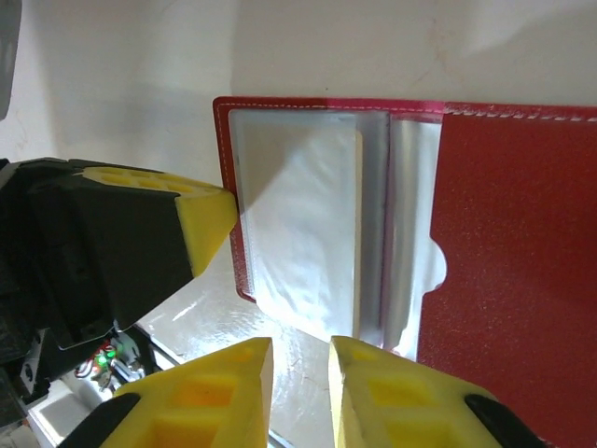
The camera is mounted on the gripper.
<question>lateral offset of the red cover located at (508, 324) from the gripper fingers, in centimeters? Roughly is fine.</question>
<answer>Something like 6 cm right.</answer>
